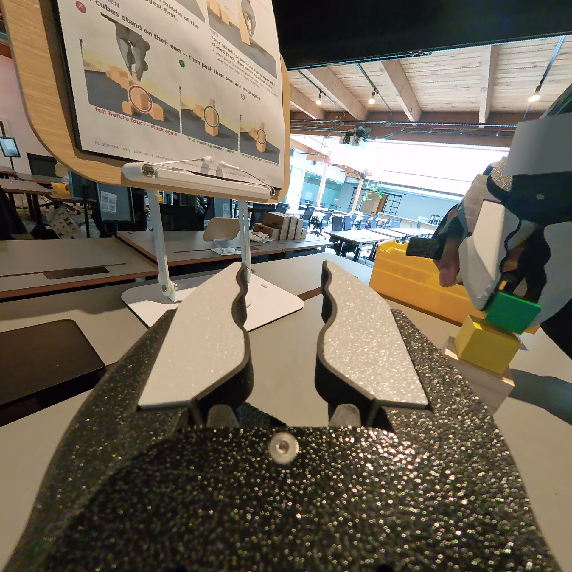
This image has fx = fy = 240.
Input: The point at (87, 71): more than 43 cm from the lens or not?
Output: no
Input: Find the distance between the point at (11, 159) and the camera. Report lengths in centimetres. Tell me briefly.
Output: The range from the camera to the point at (11, 159) is 461.5 cm.
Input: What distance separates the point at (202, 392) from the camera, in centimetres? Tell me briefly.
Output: The point at (202, 392) appears at a camera distance of 6.4 cm.
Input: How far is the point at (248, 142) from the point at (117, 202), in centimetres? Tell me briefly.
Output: Going straight from the point at (248, 142) to the point at (117, 202) covers 201.4 cm.
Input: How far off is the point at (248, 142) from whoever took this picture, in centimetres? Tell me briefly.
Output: Seen from the camera, the point at (248, 142) lies at a depth of 35.3 cm.
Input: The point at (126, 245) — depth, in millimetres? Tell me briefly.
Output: Along the camera's viewing axis, the point at (126, 245) is 1809 mm out.
